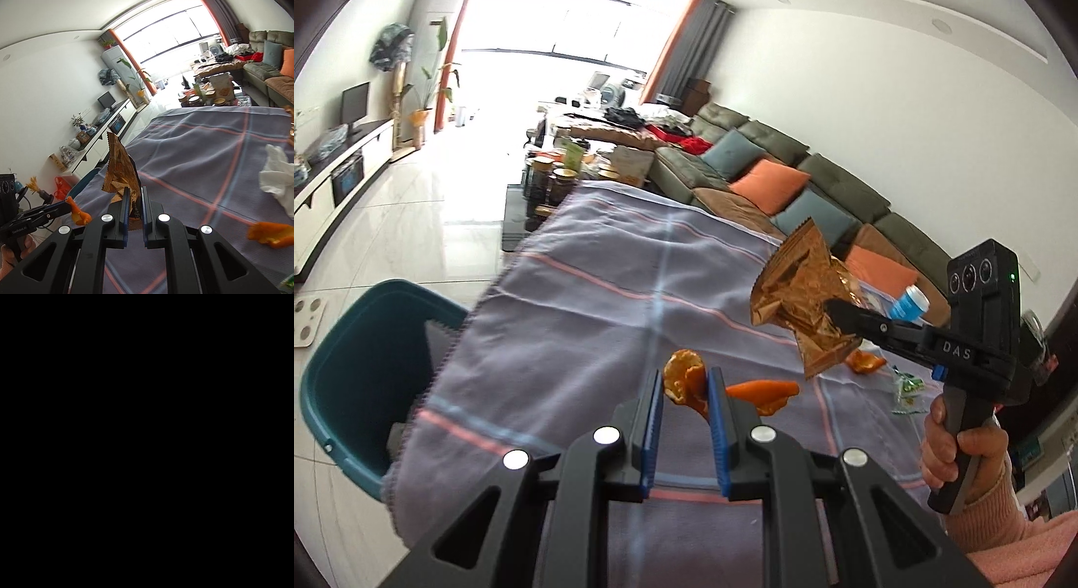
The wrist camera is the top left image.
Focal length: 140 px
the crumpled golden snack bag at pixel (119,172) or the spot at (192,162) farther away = spot at (192,162)
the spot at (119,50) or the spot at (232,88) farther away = spot at (119,50)
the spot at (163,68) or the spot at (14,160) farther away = spot at (163,68)
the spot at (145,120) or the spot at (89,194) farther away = spot at (145,120)
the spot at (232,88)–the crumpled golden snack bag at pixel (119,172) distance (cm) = 108.0
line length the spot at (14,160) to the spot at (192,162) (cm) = 189.1
